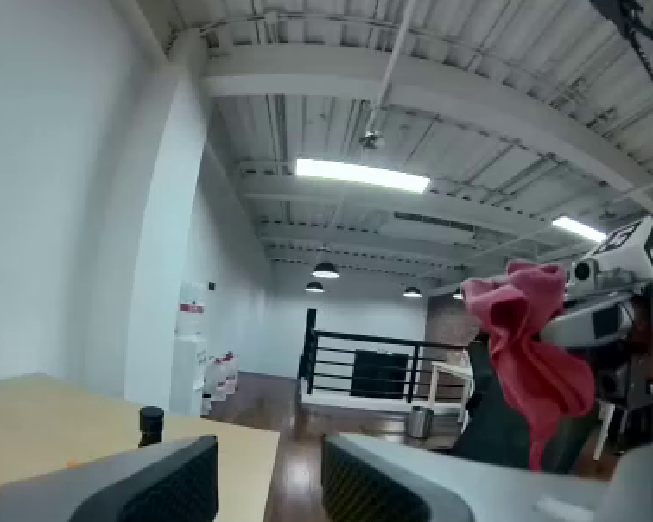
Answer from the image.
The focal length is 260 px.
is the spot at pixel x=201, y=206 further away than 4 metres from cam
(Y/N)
N

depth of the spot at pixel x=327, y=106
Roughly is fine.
2.2 metres

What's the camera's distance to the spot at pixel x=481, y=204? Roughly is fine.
3.5 metres

